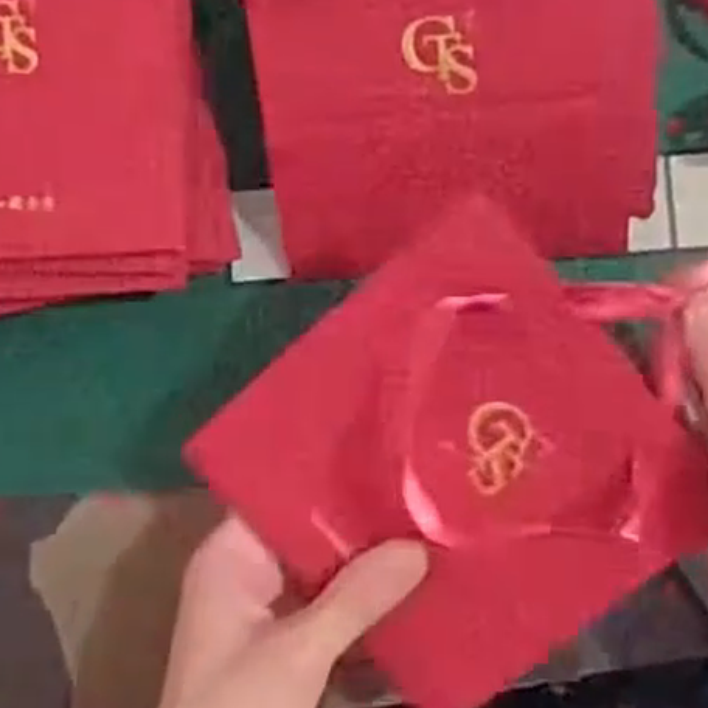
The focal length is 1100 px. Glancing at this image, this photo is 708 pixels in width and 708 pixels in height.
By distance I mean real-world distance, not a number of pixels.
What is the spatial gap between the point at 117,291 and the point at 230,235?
0.051m

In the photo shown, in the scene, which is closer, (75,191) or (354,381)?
(354,381)

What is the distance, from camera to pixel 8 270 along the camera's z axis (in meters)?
0.436

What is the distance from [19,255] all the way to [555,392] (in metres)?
0.217

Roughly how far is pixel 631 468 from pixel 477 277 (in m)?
0.082

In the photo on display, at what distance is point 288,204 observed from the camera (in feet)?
1.451

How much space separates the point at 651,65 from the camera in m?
0.437

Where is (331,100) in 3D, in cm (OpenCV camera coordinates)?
(-0.8, -9.7, 41.9)

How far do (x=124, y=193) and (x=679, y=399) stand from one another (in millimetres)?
223

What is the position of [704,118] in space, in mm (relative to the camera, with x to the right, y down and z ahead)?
(148, -100, 461)

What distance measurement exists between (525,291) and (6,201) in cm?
21.0

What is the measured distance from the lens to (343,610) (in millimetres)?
380

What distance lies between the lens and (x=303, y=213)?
0.439 meters

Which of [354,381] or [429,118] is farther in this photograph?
[429,118]

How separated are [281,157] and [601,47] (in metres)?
0.135

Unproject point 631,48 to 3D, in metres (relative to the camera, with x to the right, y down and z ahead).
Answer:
(0.111, -0.122, 0.436)

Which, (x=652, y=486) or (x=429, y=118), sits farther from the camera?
(x=429, y=118)

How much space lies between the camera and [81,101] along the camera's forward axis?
0.431 meters

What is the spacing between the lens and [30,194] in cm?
43.4

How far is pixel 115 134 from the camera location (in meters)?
0.429

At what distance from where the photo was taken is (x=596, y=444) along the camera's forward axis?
365mm
